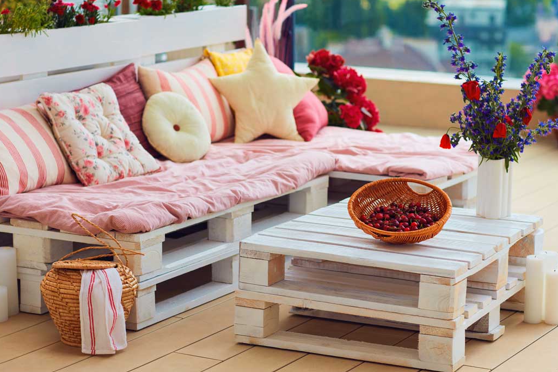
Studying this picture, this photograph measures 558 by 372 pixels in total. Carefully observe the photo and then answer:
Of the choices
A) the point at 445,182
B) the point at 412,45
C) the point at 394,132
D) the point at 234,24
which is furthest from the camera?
the point at 412,45

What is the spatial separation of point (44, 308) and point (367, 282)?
109 cm

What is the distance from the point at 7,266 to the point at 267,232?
2.87ft

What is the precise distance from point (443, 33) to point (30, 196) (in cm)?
675

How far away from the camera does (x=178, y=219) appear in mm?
4593

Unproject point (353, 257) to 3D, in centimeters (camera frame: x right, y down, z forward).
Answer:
(21, 20, 398)

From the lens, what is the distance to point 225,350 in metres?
4.22

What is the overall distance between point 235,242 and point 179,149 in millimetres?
1035

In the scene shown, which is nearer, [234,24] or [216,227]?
[216,227]

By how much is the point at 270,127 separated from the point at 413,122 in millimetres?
3382

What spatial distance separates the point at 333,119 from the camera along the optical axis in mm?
7316

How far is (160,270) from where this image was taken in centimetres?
451

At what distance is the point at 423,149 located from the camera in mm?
6355

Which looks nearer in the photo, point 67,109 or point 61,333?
point 61,333

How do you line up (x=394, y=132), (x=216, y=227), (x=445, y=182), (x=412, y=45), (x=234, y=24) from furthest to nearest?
1. (x=412, y=45)
2. (x=394, y=132)
3. (x=234, y=24)
4. (x=445, y=182)
5. (x=216, y=227)

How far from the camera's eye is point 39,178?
5.05 metres

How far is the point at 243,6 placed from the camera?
299 inches

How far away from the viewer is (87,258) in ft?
14.3

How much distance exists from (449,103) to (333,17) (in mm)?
2082

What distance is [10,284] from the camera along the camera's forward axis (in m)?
4.63

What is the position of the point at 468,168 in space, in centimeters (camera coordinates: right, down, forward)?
(80, -8, 602)

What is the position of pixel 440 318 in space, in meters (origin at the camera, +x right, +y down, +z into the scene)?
(0.44, 0.36, 3.89)

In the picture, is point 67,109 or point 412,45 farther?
point 412,45
